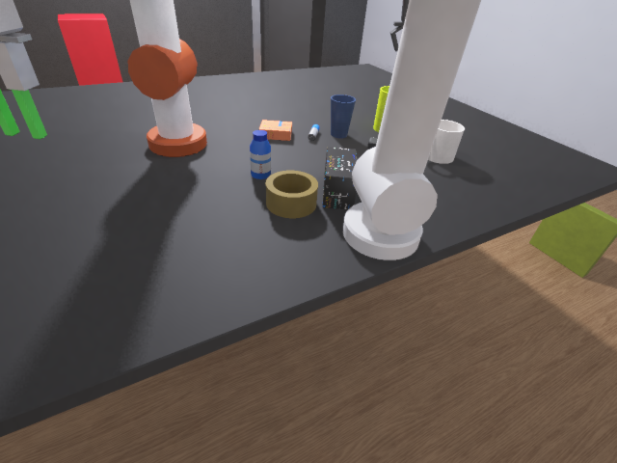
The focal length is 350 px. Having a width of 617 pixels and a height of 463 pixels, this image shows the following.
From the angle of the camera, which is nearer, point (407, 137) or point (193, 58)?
point (407, 137)

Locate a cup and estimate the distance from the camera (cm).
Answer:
(341,115), 93.9 cm

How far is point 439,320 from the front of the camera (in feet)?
4.83

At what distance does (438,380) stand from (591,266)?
1.06 m

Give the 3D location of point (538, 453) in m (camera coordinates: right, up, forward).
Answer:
(0.716, -0.692, 1.090)

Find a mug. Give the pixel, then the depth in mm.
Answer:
[446,142], 865 mm

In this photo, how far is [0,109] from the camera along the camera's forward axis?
416mm

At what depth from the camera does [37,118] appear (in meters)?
0.42

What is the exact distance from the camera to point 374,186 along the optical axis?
53.7 centimetres

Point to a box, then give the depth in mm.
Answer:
(277,129), 939 mm

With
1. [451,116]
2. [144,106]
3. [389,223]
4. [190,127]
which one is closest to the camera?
[389,223]

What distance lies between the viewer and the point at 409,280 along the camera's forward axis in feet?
5.41

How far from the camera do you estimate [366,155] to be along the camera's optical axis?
1.943 ft

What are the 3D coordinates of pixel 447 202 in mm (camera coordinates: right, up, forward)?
(301, 64, 757)

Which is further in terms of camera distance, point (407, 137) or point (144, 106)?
point (144, 106)

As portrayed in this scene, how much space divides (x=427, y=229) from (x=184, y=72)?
1.995ft

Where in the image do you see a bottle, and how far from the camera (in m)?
(260,155), 0.749 m

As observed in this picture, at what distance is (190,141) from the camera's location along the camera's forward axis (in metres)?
0.84

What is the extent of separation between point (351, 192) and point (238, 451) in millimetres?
868

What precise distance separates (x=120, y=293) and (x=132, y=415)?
0.83 meters

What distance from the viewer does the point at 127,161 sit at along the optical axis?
811mm
